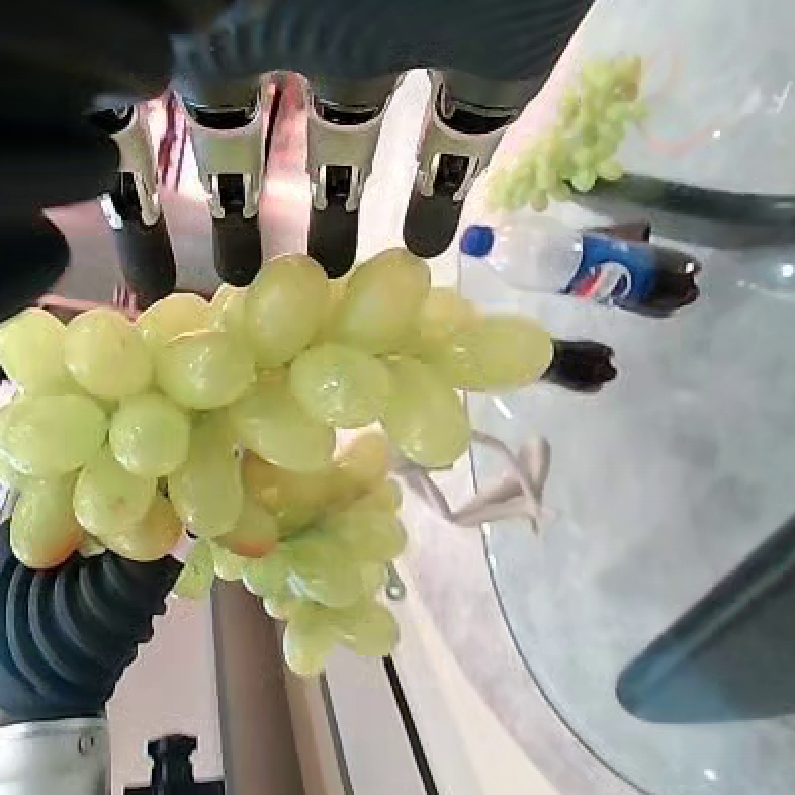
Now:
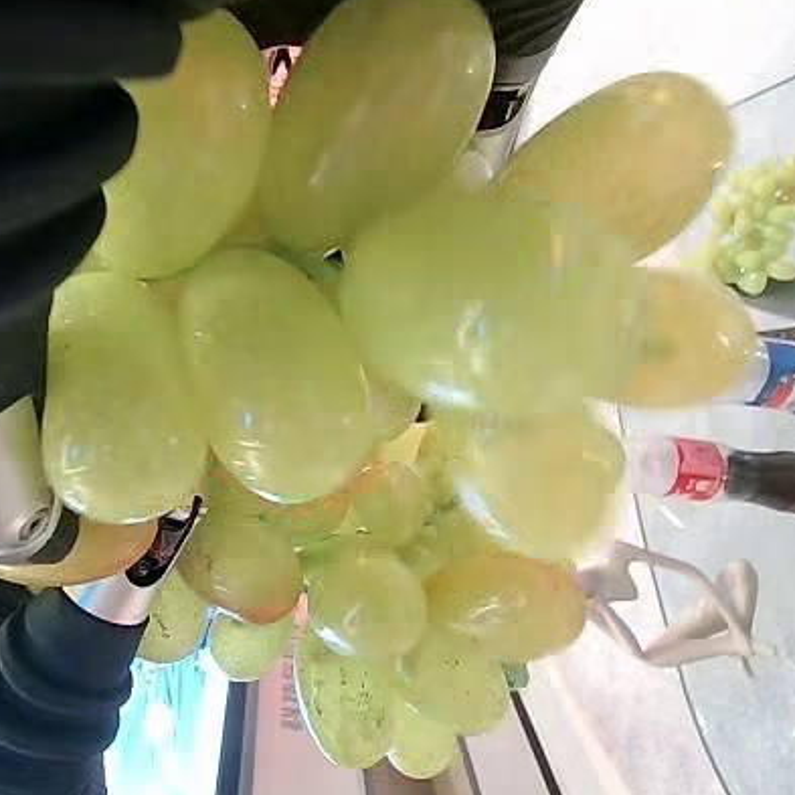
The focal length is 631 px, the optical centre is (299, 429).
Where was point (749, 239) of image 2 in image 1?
[586, 136]
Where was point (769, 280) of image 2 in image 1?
[597, 178]
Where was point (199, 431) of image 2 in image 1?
moved
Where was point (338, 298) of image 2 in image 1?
moved
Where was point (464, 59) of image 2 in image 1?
moved
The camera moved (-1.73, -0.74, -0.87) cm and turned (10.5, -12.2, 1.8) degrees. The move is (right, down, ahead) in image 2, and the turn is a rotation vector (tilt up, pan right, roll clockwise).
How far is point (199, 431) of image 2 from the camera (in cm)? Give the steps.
Match in image 1: it moved, so can't triangulate
Depth by eye ≈ 7.9 cm
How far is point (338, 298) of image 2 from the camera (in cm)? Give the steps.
Match in image 1: it moved, so can't triangulate
Depth by eye ≈ 7.9 cm
